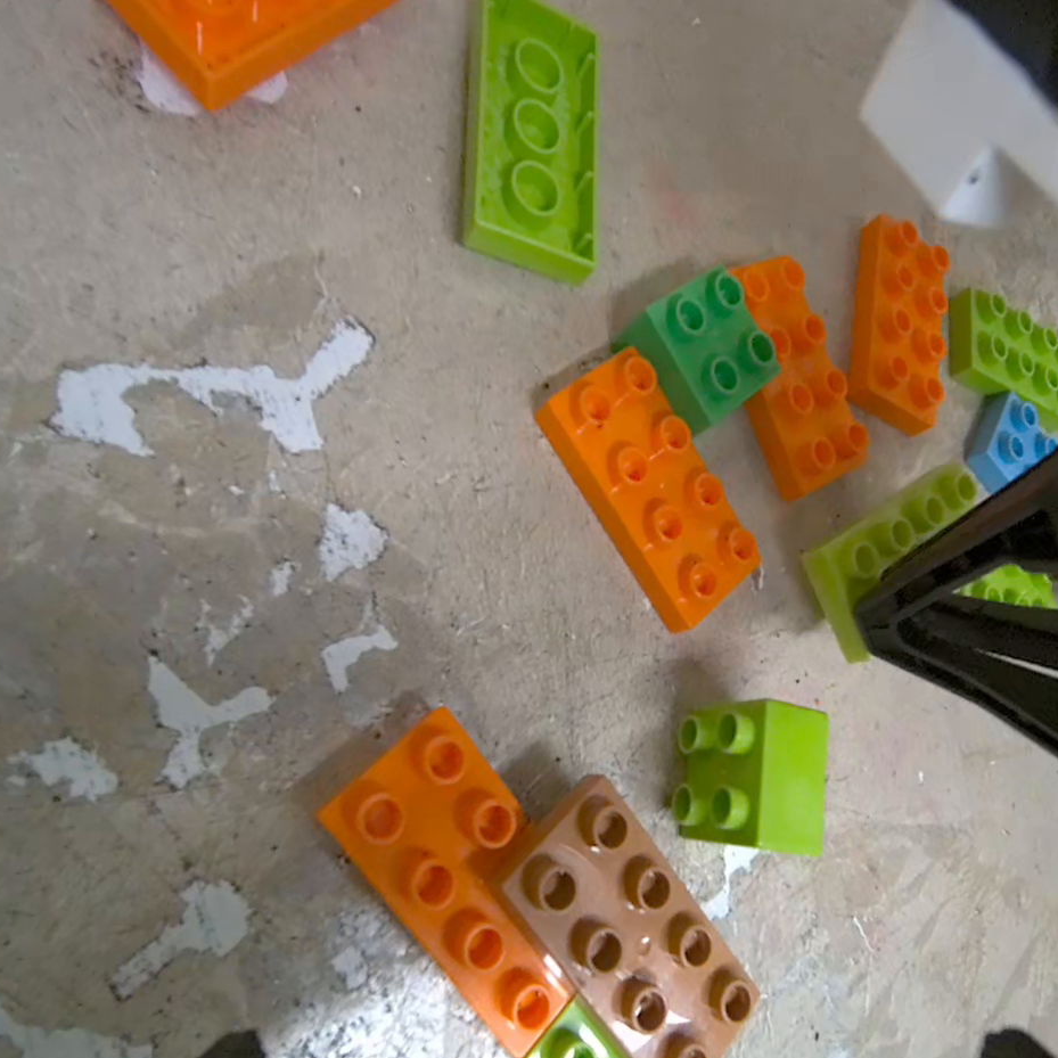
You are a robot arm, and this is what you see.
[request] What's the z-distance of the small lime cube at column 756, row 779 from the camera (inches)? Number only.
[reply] 6.8
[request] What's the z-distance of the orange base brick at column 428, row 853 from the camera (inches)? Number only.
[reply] 6.0
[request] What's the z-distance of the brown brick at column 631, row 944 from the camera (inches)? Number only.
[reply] 6.4
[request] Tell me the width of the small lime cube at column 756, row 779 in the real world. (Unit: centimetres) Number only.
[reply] 3.5
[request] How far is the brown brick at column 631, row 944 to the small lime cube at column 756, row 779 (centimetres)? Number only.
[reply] 4.3
